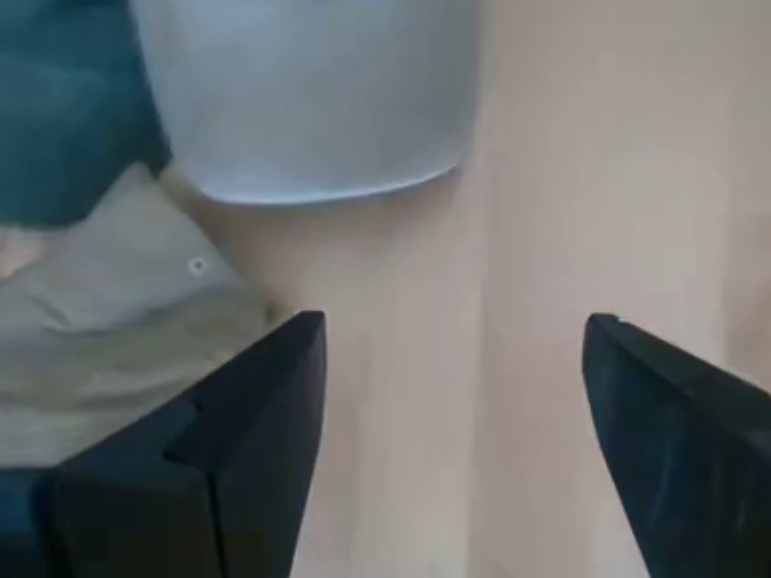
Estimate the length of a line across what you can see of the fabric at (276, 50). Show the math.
Physical size: about 13.4 cm
Edges: (145, 50), (476, 50)
Apparent size = 476 - 145 = 331 px
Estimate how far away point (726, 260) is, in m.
0.25
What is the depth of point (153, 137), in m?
0.29
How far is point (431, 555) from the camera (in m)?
0.25
